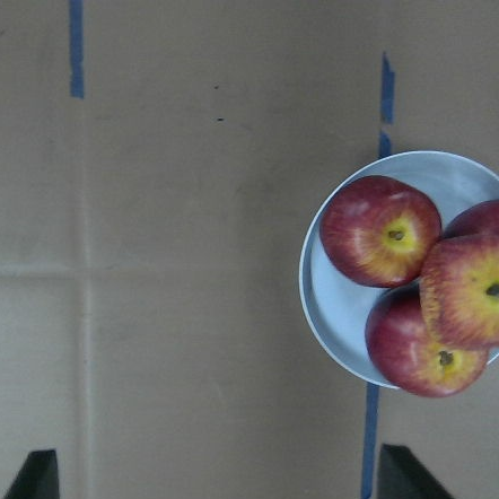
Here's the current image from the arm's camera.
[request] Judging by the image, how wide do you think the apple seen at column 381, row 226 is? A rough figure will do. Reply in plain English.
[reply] Looks like 69 mm.
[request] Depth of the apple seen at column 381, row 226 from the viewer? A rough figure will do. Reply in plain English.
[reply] Depth: 333 mm.
